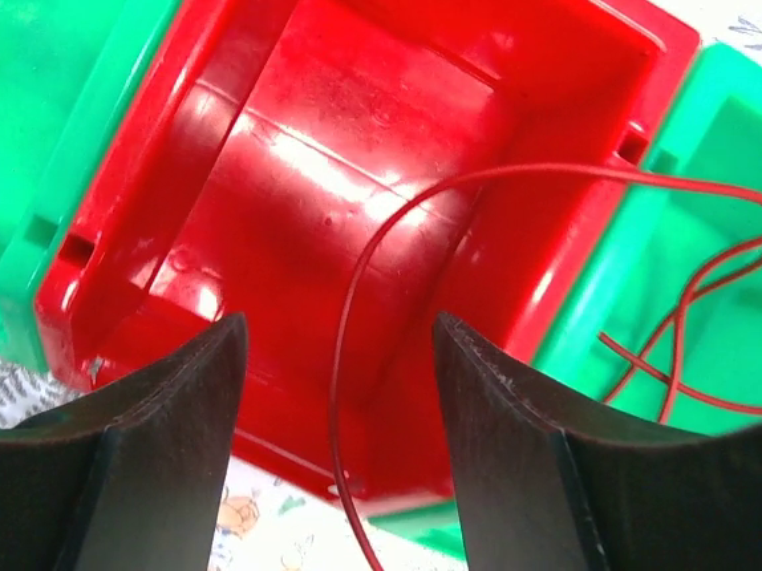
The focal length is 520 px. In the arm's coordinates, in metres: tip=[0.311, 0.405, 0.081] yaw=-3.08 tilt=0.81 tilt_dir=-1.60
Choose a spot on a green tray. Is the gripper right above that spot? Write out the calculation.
Green tray: pixel (44, 25)
Going straight down, the gripper lands at: (327, 295)
Error right in the image ~ -0.103 m
Error up in the image ~ 0.101 m
Image right, in the arm's axes = (cos(yaw), sin(yaw)) = (cos(-3.08), sin(-3.08)) = (-0.998, -0.062)
Image up, in the arm's axes = (-sin(yaw), cos(yaw)) = (0.062, -0.998)
Move = error right * image right + error up * image up = -0.103 * (-0.998, -0.062) + 0.101 * (0.062, -0.998) = (0.109, -0.094) m
New position = tip + move = (0.311, 0.405) + (0.109, -0.094) = (0.420, 0.311) m
Length of the move = sqrt(0.109**2 + (-0.094)**2) = 0.144 m
Lined up (within 0.02 m)? 0.144 >= 0.02, so no
